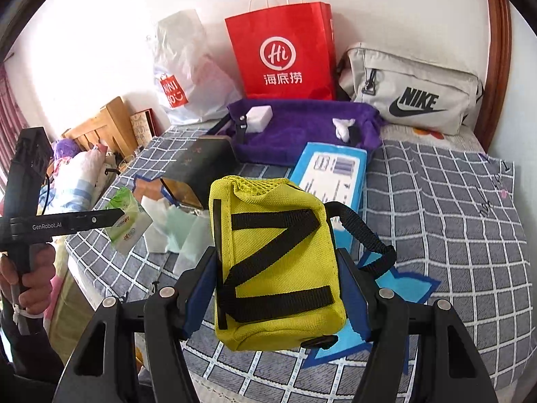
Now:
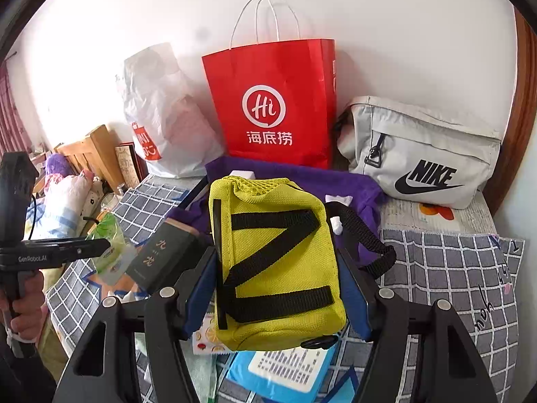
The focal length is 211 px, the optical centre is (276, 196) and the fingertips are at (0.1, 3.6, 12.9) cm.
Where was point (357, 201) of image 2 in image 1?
[359, 122]
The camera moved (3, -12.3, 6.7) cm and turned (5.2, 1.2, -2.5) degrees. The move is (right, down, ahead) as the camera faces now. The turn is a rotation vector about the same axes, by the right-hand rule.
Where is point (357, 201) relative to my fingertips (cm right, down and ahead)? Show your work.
Match in image 1: (359, 122)
Lens distortion: too large to triangulate
Depth by eye ~ 35.2 cm
Right of the camera ~ 14.2 cm
Down from the camera ~ 0.8 cm
From the fingertips = (right, down, depth) - fingertips = (14.2, 0.8, 35.2) - (0.1, 3.6, 12.9) = (14.1, -2.8, 22.3) cm
Between the fingers? no
